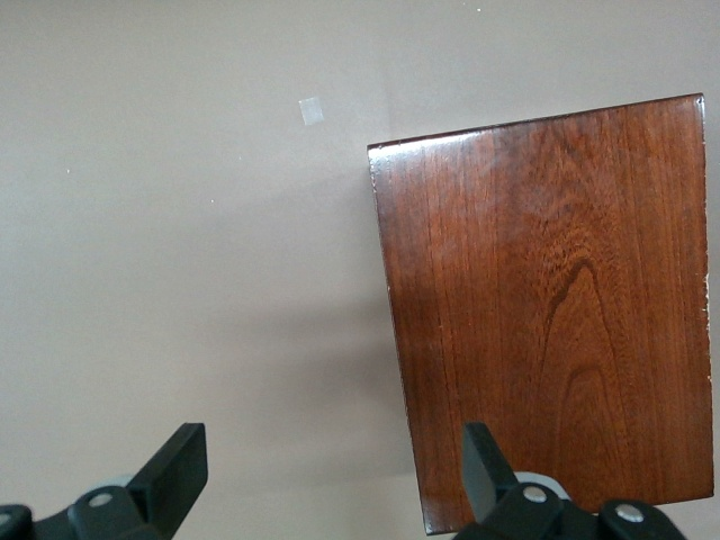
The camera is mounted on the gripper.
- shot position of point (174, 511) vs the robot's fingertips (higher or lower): lower
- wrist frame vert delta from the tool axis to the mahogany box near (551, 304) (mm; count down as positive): -22
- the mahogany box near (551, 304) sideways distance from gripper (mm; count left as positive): -161
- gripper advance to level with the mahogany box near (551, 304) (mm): 188
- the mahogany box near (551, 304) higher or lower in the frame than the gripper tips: higher
